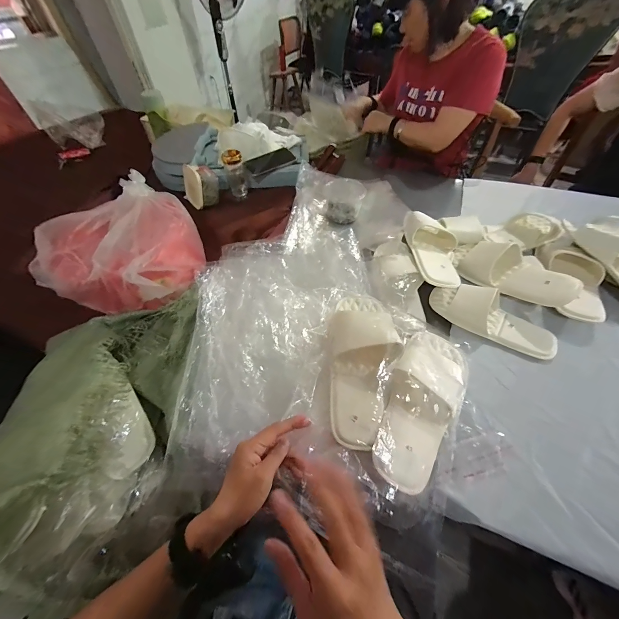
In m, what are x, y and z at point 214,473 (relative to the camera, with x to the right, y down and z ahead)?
(-0.129, 0.225, 0.372)

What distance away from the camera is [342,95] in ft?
3.120

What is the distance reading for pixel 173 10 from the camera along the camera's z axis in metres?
1.532

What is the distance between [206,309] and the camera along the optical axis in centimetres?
48.3

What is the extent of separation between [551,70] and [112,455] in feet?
7.547

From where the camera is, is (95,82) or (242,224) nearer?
(242,224)

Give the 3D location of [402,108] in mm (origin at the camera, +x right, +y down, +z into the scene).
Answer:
(324, -700, 950)

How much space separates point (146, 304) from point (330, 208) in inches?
20.13

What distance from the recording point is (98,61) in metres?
1.611

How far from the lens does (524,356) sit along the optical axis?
50.1 cm

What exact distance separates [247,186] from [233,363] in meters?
0.626

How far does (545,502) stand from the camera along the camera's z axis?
0.372 m

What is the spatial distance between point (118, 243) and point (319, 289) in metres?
0.370

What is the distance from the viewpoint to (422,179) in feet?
3.420

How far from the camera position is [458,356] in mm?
485

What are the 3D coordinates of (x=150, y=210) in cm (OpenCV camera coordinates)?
(-32.2, -20.2, 55.4)

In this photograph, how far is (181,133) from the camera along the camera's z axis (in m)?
0.911

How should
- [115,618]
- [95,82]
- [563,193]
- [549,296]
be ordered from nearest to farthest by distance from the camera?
[115,618]
[549,296]
[563,193]
[95,82]

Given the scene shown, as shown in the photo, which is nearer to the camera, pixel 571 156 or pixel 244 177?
pixel 244 177

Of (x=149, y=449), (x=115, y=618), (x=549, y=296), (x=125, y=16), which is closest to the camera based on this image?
(x=115, y=618)

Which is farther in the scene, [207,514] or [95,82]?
[95,82]

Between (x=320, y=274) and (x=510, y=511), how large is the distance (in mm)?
477

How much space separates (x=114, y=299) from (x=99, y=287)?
0.152 feet
